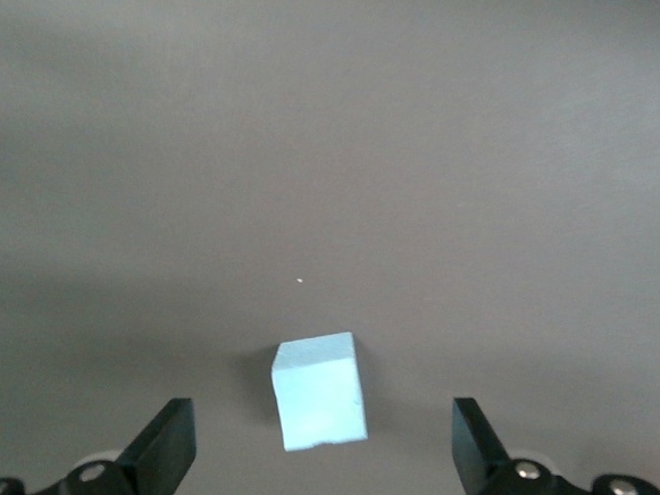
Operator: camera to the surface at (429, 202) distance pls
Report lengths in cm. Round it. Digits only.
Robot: 35
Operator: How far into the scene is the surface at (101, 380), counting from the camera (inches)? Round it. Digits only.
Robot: 15
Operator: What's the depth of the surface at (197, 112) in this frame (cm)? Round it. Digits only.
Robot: 34
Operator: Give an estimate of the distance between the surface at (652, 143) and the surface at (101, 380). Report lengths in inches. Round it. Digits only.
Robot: 19
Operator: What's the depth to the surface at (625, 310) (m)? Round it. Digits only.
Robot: 0.36
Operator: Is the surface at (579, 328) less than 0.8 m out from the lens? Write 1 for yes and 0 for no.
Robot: 1
